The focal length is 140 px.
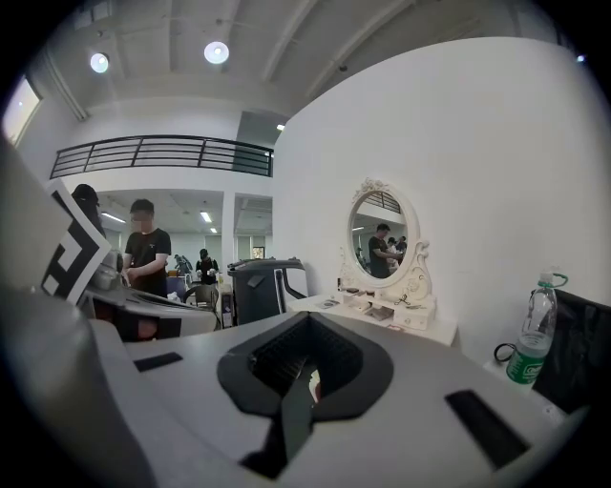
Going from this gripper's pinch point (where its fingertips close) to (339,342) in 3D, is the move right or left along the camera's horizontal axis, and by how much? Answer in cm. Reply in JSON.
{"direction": "right", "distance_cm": 2.4}

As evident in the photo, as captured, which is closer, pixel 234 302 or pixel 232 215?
pixel 234 302

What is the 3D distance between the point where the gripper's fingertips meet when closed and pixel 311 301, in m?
1.019

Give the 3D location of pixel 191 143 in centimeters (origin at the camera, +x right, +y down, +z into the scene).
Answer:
(-242.2, -205.2, 211.6)

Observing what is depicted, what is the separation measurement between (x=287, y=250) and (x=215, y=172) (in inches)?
80.89

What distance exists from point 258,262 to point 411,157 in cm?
132.1

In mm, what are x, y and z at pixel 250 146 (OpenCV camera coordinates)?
(-1308, -2162, 2735)

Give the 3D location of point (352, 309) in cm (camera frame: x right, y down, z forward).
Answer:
(27.6, 42.3, 85.1)

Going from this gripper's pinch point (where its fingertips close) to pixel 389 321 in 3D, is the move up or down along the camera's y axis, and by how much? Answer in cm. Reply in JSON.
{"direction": "down", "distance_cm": 35.0}

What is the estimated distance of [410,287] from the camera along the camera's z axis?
25.61 inches

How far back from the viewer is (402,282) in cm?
69.6

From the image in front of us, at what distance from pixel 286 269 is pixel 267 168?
259.9 centimetres

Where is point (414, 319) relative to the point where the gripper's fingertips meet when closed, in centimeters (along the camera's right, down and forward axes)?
(48.3, 29.4, 41.4)

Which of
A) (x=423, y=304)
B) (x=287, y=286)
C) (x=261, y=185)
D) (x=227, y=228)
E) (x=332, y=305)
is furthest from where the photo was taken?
(x=261, y=185)

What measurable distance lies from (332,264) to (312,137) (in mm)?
1480

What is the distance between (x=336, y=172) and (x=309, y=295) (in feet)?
4.192

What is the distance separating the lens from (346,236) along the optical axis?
1064 millimetres

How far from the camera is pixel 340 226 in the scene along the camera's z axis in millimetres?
1140

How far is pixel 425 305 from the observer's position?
22.03 inches

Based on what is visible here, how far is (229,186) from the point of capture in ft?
7.895

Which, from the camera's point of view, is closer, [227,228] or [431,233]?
[431,233]

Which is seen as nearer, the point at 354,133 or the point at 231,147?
the point at 354,133

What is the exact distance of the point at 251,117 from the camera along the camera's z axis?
300.1 centimetres

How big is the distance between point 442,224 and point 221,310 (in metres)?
2.190

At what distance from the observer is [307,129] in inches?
63.05

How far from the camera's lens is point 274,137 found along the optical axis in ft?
11.238

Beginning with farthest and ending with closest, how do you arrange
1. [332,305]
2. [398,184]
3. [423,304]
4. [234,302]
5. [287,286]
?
[234,302]
[287,286]
[332,305]
[398,184]
[423,304]
